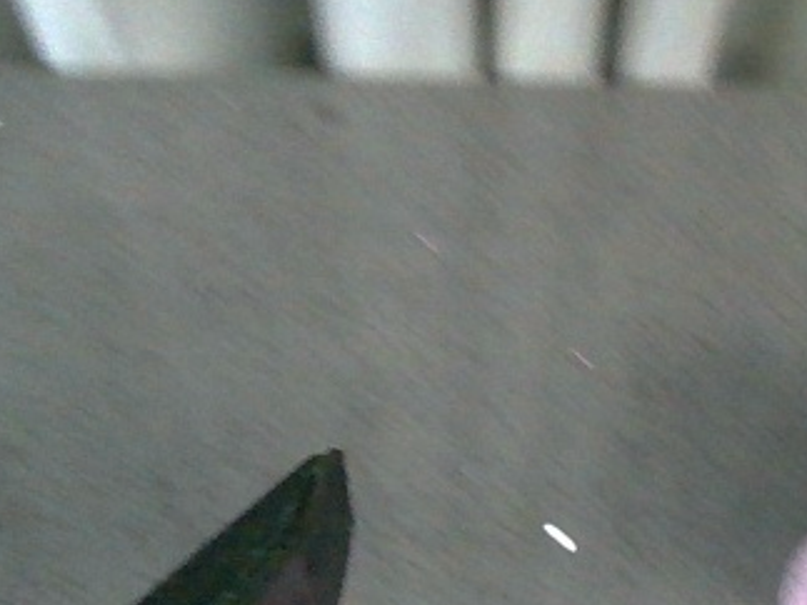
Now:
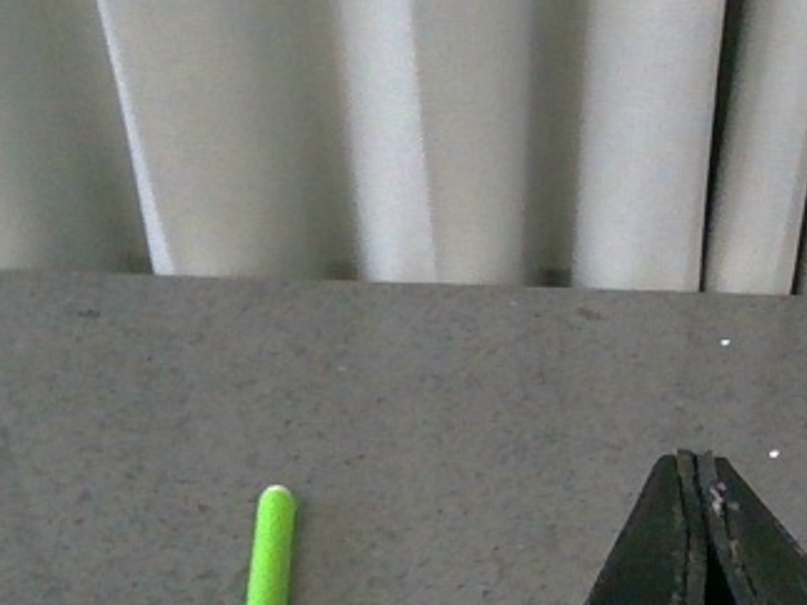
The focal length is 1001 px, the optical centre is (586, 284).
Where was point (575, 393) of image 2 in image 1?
[296, 230]
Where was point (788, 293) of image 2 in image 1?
[596, 75]
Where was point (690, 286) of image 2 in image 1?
[467, 71]
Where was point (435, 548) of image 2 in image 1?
[73, 472]
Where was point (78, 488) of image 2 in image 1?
out of view
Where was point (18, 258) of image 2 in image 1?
out of view
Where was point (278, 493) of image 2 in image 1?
out of view
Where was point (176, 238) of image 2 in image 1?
out of view
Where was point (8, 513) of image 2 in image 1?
out of view
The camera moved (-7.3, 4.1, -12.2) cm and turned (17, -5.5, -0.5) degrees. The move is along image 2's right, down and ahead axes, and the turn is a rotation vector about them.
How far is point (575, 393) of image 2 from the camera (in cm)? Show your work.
In image 1: (296, 230)
Lens distortion: small
Corrected for the turn = (296, 230) rotated by (-17, 5.5, 0.5) degrees = (391, 528)
Shift in x = 391 - 575 = -184 px
Pixels from centre = 391 - 586 = -195 px
Depth = (focal length * move right - pixels from centre * move ahead) / shift = (1001 * (-7.3) - (-195) * (-12.2)) / (-184) = (-7307.3 - 2379) / (-184) = -9686.3 / (-184) = 52.6 cm
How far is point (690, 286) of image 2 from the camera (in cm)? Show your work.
In image 1: (467, 71)
Lens distortion: small
Corrected for the turn = (467, 71) rotated by (-17, 5.5, 0.5) degrees = (566, 371)
Shift in x = 566 - 690 = -124 px
Pixels from centre = 566 - 586 = -20 px
Depth = (focal length * move right - pixels from centre * move ahead) / shift = (1001 * (-7.3) - (-20) * (-12.2)) / (-124) = (-7307.3 - 244) / (-124) = -7551.3 / (-124) = 60.9 cm
